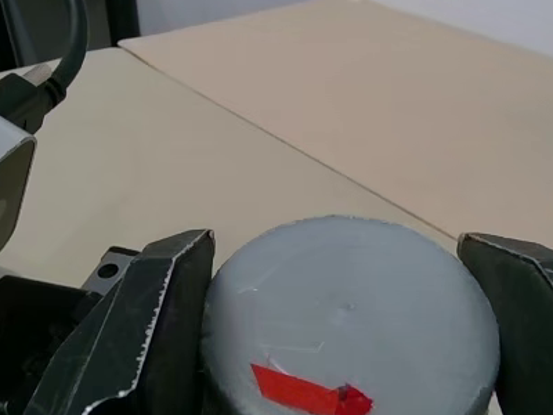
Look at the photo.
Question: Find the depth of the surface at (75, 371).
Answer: 62 mm.

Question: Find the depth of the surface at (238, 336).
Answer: 80 mm.

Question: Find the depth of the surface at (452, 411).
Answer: 73 mm.

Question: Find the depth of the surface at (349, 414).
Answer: 71 mm.

